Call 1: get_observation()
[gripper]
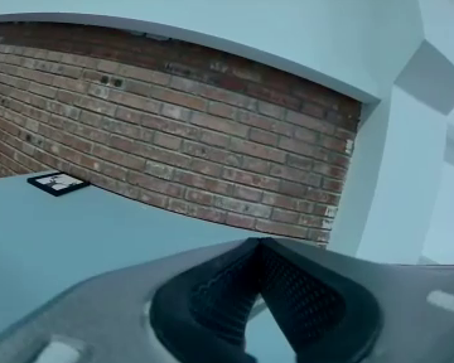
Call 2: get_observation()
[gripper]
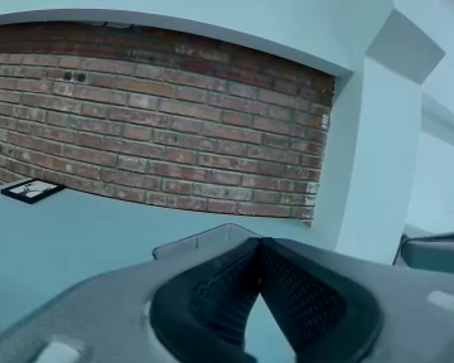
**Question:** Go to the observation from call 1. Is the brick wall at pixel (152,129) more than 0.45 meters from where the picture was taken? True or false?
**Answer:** True.

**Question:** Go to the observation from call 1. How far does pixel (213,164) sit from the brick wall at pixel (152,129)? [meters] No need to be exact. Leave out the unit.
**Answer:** 0.28

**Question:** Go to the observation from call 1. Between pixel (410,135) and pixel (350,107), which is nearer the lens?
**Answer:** pixel (410,135)

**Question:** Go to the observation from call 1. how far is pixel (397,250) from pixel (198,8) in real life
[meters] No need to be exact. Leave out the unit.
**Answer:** 1.25

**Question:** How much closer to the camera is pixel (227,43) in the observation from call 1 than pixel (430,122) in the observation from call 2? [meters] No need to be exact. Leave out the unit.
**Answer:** 0.24

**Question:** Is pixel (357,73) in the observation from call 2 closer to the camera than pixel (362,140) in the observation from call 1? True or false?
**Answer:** True.

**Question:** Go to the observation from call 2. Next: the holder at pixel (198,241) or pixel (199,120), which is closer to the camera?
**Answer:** holder at pixel (198,241)

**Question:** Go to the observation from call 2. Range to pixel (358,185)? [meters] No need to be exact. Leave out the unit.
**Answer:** 0.61

